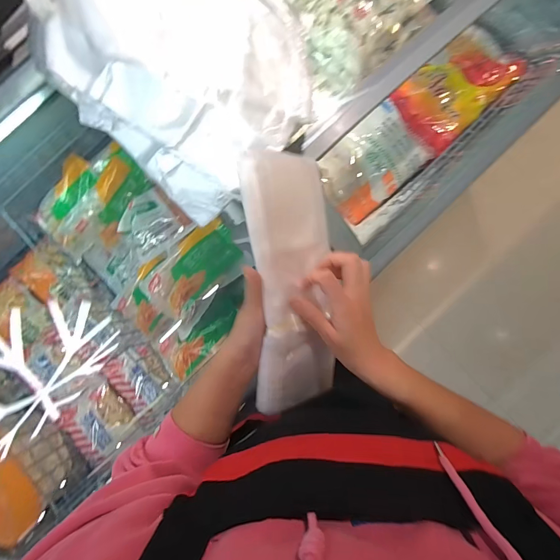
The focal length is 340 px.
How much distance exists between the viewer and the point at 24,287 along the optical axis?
3.561ft

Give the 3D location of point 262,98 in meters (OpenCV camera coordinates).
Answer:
(-0.025, -0.267, 0.502)

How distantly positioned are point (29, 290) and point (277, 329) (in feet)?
3.480

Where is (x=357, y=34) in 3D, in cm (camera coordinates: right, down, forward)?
(20.3, -64.2, 88.8)

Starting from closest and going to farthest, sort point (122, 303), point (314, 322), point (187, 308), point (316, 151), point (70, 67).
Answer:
1. point (314, 322)
2. point (70, 67)
3. point (316, 151)
4. point (187, 308)
5. point (122, 303)

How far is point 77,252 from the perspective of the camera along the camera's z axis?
3.293 ft

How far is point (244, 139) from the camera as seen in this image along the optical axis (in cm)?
51.8

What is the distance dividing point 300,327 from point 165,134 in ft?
1.158

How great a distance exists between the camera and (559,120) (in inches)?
70.94

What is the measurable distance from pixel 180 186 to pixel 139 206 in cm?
39.5

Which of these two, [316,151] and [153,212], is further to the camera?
[153,212]

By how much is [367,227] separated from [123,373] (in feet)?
2.598

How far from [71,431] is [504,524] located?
1.139 meters

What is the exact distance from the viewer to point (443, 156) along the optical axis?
0.868m

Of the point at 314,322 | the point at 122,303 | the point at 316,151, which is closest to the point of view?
the point at 314,322

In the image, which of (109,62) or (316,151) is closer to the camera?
(109,62)

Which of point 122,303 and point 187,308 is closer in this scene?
point 187,308

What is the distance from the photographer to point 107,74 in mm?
466

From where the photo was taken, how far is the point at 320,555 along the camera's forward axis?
0.631 feet

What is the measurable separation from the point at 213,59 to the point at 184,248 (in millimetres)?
482

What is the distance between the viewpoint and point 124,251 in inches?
40.21

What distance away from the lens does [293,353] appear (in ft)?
1.297

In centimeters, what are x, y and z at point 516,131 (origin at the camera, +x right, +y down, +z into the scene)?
(56.4, -35.4, 79.8)
